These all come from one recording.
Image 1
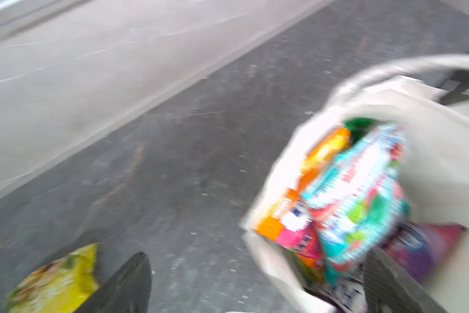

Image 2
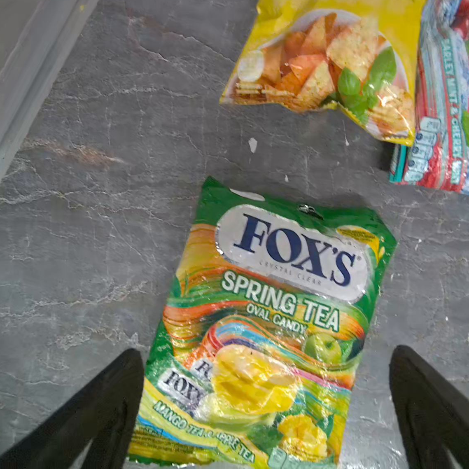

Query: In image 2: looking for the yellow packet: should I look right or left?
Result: right
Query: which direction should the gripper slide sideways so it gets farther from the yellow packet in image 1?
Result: right
